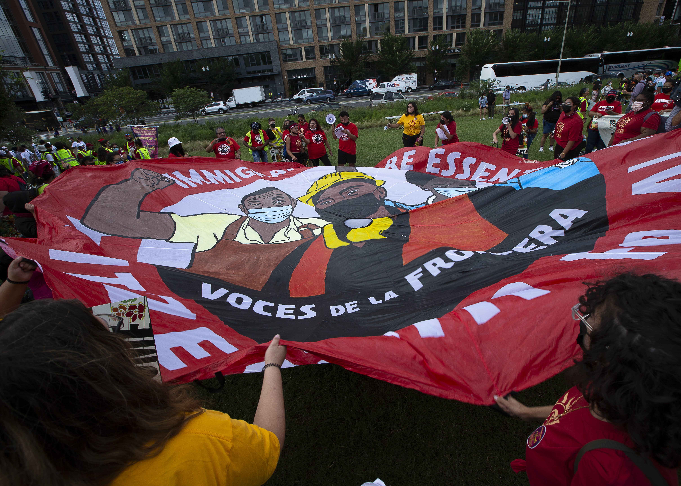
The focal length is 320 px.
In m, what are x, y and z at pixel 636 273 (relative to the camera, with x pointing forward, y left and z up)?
(1.40, -1.30, -0.13)

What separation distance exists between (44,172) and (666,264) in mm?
7203

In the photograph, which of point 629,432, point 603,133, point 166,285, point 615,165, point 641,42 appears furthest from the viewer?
point 641,42

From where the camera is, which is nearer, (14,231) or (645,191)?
(645,191)

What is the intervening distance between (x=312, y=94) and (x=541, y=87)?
24097 mm

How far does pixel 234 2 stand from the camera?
1829 inches

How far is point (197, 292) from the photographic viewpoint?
9.37 feet

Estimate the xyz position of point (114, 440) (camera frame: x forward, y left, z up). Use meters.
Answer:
(0.90, 0.63, -0.55)

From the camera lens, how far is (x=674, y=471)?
3.42 feet

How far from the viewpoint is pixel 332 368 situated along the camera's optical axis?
3.52 m

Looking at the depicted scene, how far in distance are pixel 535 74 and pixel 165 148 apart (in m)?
32.2

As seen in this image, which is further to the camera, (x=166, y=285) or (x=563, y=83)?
(x=563, y=83)

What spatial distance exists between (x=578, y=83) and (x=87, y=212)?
36.8 m

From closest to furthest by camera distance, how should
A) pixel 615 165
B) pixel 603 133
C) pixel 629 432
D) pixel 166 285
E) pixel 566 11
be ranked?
pixel 629 432 → pixel 166 285 → pixel 615 165 → pixel 603 133 → pixel 566 11

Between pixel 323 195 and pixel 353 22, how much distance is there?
53321 millimetres

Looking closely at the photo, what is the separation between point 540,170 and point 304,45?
178 feet

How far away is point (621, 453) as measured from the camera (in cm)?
104

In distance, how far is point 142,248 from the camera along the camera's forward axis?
3373 mm

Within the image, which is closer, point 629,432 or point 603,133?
point 629,432

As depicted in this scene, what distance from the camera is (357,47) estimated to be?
45.2 meters

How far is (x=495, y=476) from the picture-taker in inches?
92.4

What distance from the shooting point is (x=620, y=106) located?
8.88 metres

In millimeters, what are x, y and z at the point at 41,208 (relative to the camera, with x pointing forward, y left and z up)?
(3311, 3104, 360)
